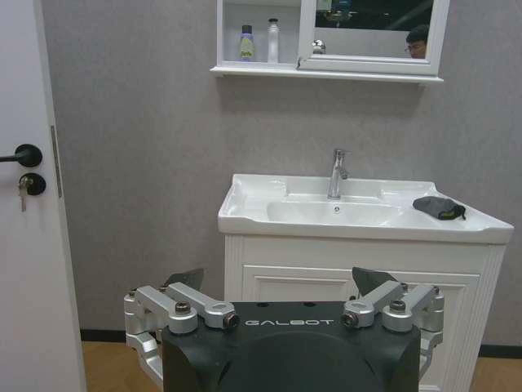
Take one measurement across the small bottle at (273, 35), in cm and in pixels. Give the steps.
True size: about 14.7 cm
Edge pixels: (273, 63), (274, 18)
Size in pixels = sqrt((274 - 273)^2 + (63 - 18)^2) = 45 px
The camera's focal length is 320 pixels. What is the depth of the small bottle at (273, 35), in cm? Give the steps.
Distance from the camera = focal length * true size / size in pixels = 320 * 14.7 / 45 = 104.5 cm
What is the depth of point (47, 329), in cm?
80.6
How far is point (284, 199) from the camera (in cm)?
119.3
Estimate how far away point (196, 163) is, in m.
1.25
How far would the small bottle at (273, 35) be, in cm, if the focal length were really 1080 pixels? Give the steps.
Distance from the camera = focal length * true size / size in pixels = 1080 * 14.7 / 45 = 352.8 cm
